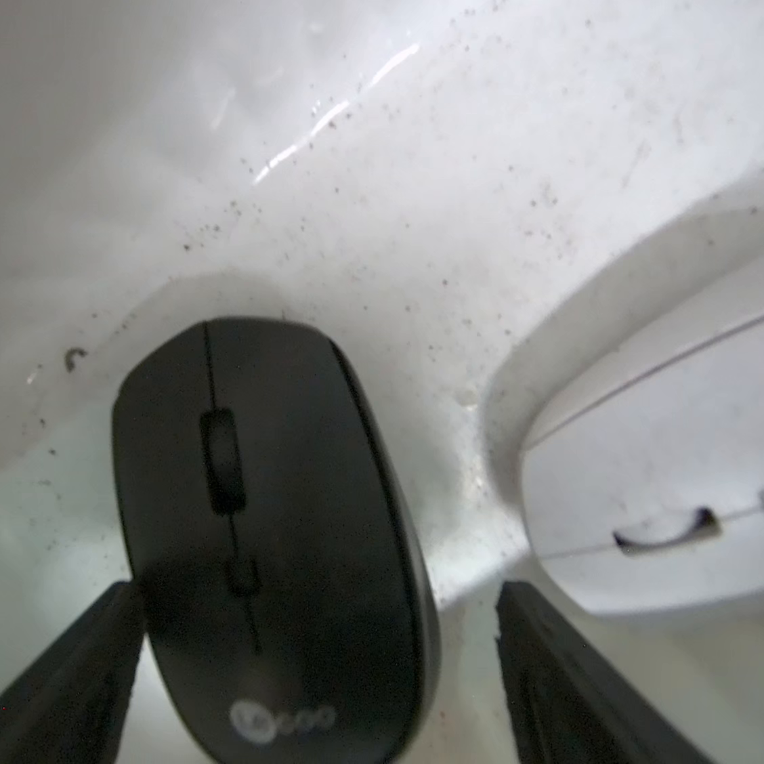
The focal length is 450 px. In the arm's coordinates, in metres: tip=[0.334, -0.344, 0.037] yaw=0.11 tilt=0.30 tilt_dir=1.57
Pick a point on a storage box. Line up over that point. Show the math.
Storage box: pixel (330, 128)
Spot straight below the gripper: (327, 603)
Gap right in the picture ≈ 0.001 m
Gap up in the picture ≈ 0.091 m
Picture right, in the arm's axes = (cos(yaw), sin(yaw)) = (cos(0.11), sin(0.11)) = (0.994, 0.110)
Picture up, in the arm's axes = (-sin(yaw), cos(yaw)) = (-0.110, 0.994)
Move = gap right × picture right + gap up × picture up = 0.001 × (0.994, 0.110) + 0.091 × (-0.110, 0.994) = (-0.009, 0.091) m
New position = tip + move = (0.334, -0.344) + (-0.009, 0.091) = (0.325, -0.253) m
Length of the move = √((-0.009)² + 0.091²) = 0.091 m
Lined up before moving (within 0.02 m)? 0.091 ≥ 0.02, so no
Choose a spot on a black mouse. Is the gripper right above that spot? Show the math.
Black mouse: pixel (267, 535)
Spot straight below the gripper: (327, 603)
Gap right in the picture ≈ -0.012 m
Gap up in the picture ≈ 0.018 m
Picture right, in the arm's axes = (cos(yaw), sin(yaw)) = (cos(0.11), sin(0.11)) = (0.994, 0.110)
Picture up, in the arm's axes = (-sin(yaw), cos(yaw)) = (-0.110, 0.994)
Move = gap right × picture right + gap up × picture up = -0.012 × (0.994, 0.110) + 0.018 × (-0.110, 0.994) = (-0.014, 0.017) m
New position = tip + move = (0.334, -0.344) + (-0.014, 0.017) = (0.320, -0.327) m
Length of the move = √((-0.014)² + 0.017²) = 0.022 m
Lined up (within 0.02 m)? 0.022 ≥ 0.02, so no
